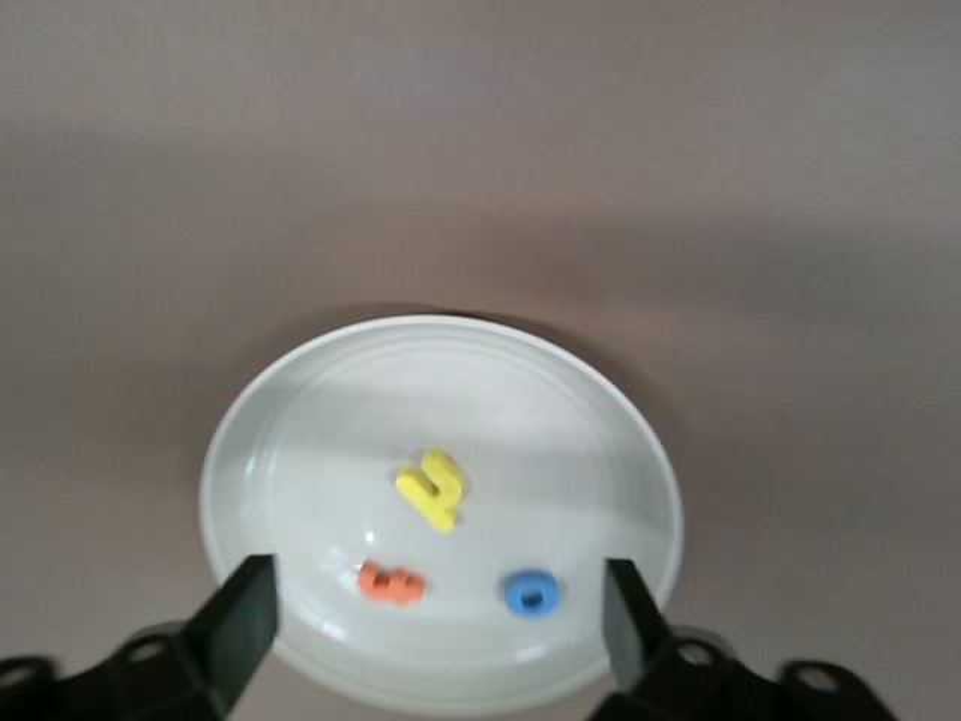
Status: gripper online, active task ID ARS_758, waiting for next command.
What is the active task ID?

The active task ID is ARS_758.

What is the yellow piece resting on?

The yellow piece is resting on a white plate.

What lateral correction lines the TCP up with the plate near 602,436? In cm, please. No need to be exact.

6 centimetres to the right

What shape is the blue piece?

The blue piece is a rounded ring with a hole in the middle.

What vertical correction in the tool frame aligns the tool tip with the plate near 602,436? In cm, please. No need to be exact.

2 centimetres up

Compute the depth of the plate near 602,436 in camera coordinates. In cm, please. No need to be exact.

24 centimetres

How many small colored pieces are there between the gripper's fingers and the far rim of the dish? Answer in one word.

Three

